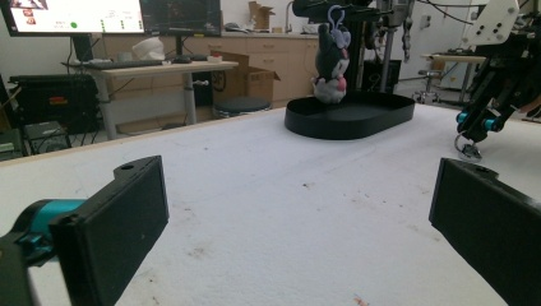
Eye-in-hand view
Looking at this photo, what's the depth of the spot at pixel <41, 68>?
A) 232 cm
B) 409 cm
A) 232 cm
i need the depth for the spot at pixel <338, 177>
A) 61 cm
B) 30 cm
C) 15 cm
B) 30 cm
How far from the camera would you say the spot at pixel <504, 130> is?
A) 158 cm
B) 87 cm
C) 288 cm
D) 48 cm
D) 48 cm
Determine whether the spot at pixel <208, 94> or the spot at pixel <114, 195> is closer to the camera.
A) the spot at pixel <208, 94>
B) the spot at pixel <114, 195>
B) the spot at pixel <114, 195>
How far off is the spot at pixel <504, 133> from whoever took this picture?
A) 46 cm
B) 75 cm
A) 46 cm
